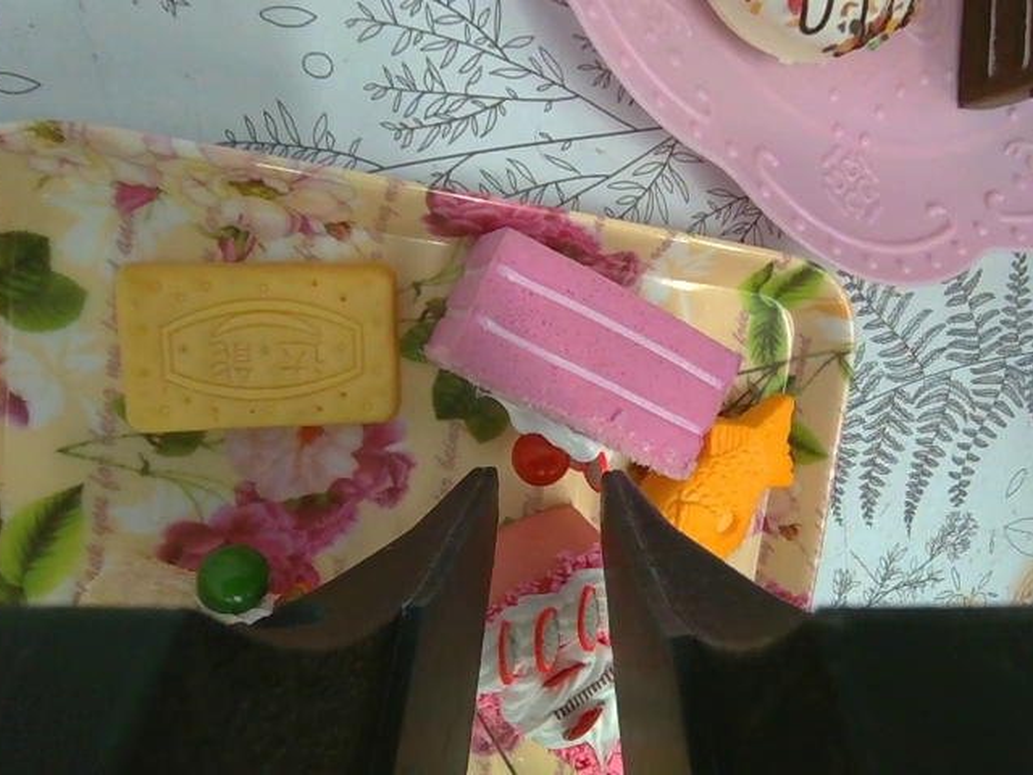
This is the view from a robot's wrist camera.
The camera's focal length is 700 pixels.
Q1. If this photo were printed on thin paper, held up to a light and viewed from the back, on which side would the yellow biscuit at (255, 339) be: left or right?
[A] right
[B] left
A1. A

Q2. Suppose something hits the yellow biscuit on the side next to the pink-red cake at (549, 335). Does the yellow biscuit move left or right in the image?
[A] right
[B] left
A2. B

